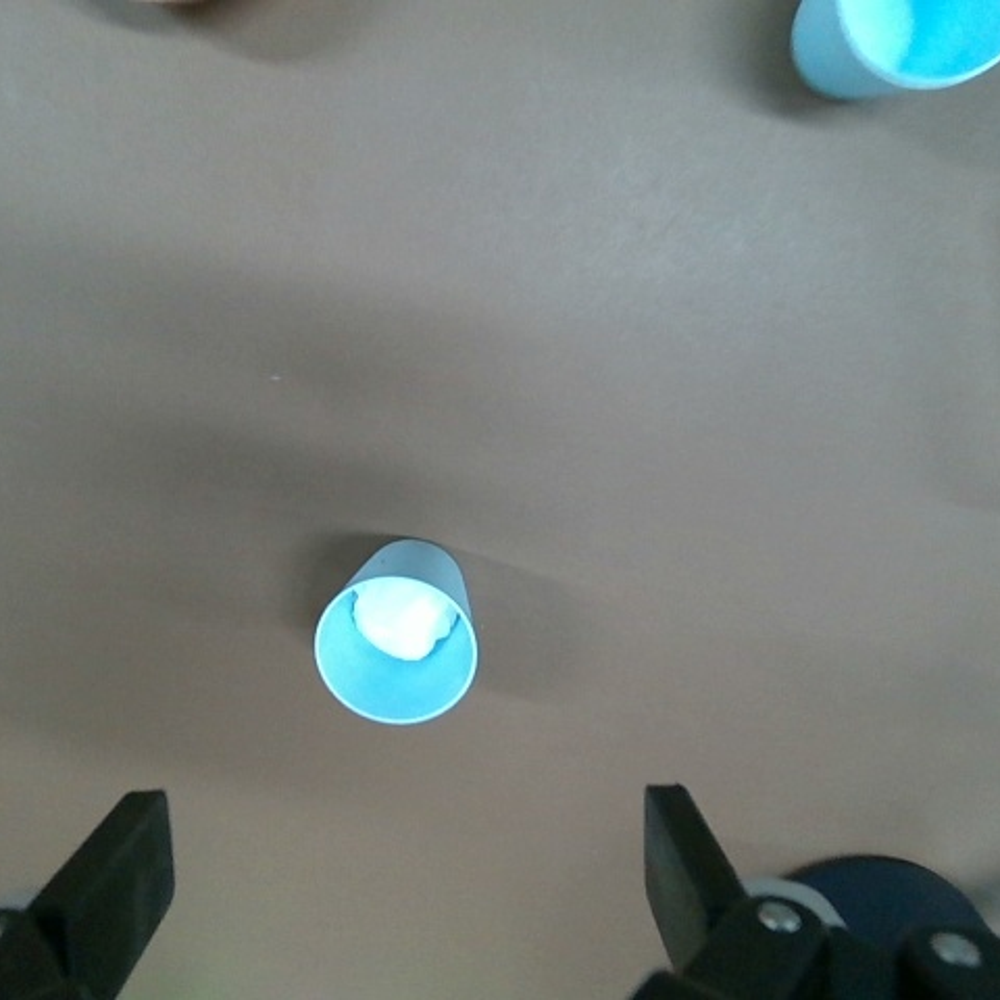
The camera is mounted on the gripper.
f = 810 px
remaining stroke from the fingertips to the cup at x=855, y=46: 163 mm.
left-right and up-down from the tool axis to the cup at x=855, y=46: 161 mm right / 215 mm up.
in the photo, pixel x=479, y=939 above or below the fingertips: Below.
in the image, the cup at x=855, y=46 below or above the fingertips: Above.
